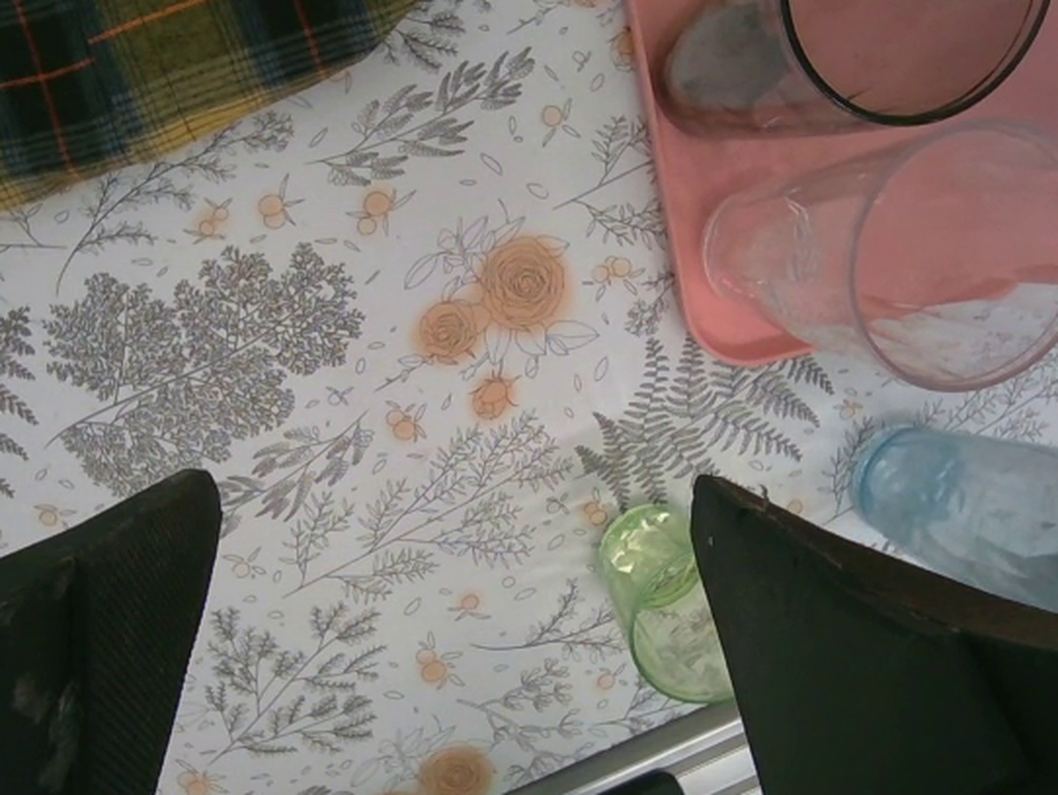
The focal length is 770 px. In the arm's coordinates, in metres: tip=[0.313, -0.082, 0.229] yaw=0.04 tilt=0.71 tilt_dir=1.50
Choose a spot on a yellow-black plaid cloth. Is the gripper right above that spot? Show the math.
Yellow-black plaid cloth: at (84, 59)
Going straight down, the gripper lands at: (413, 357)
Gap right in the image ≈ -0.131 m
Gap up in the image ≈ 0.126 m
Image right, in the arm's axes = (cos(yaw), sin(yaw)) = (cos(0.04), sin(0.04)) = (0.999, 0.040)
Image up, in the arm's axes = (-sin(yaw), cos(yaw)) = (-0.040, 0.999)
Move = gap right × image right + gap up × image up = -0.131 × (0.999, 0.040) + 0.126 × (-0.040, 0.999) = (-0.136, 0.121) m
New position = tip + move = (0.313, -0.082) + (-0.136, 0.121) = (0.177, 0.039) m
Length of the move = √((-0.136)² + 0.121²) = 0.182 m
Lined up (within 0.02 m)? 0.182 ≥ 0.02, so no
